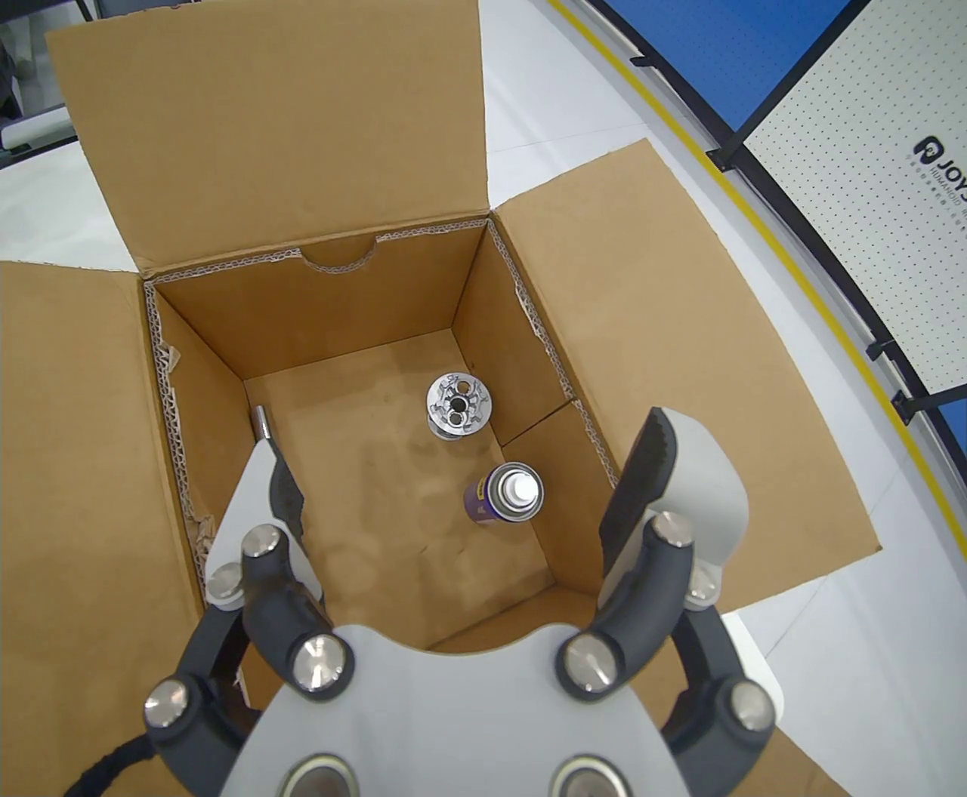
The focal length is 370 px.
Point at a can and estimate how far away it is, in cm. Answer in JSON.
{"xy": [508, 493], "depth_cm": 25.3}
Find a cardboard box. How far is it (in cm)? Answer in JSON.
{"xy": [290, 164], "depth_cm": 20.8}
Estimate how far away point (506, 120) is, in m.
1.48
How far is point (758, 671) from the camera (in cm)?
36.5
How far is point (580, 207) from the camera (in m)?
0.25
